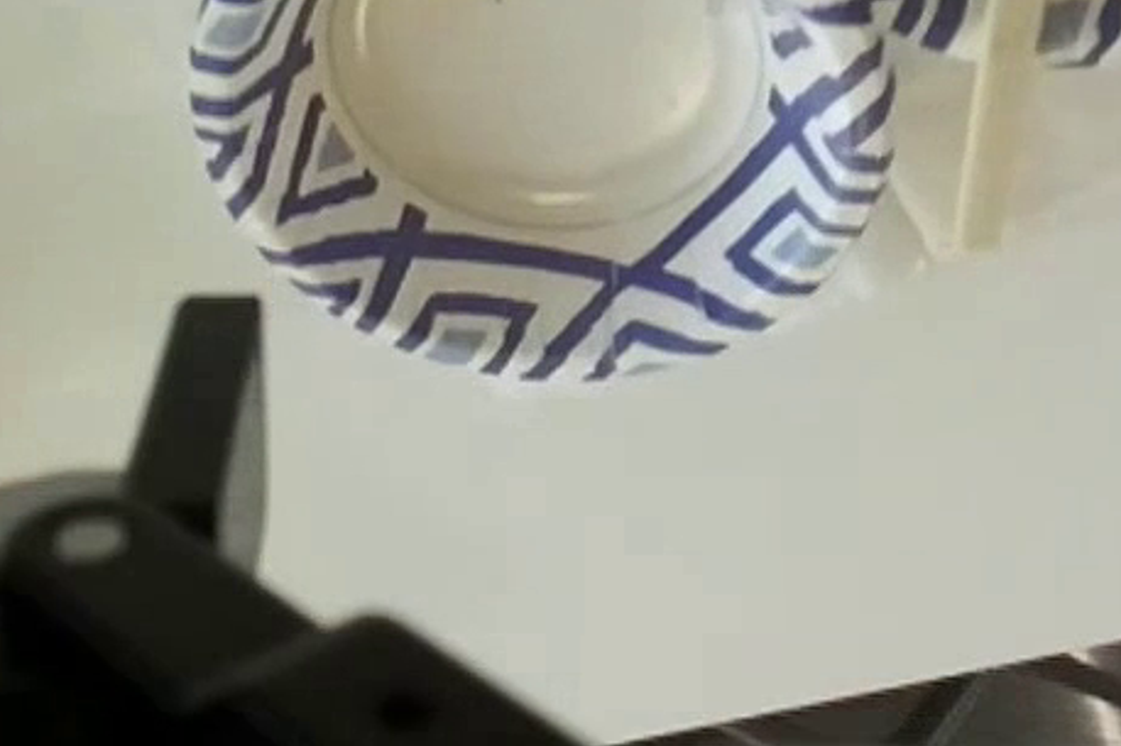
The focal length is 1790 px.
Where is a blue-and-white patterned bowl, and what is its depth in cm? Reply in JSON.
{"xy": [525, 302], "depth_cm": 43.3}
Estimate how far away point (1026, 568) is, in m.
0.51
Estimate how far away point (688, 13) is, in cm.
39.8
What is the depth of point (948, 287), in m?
0.44
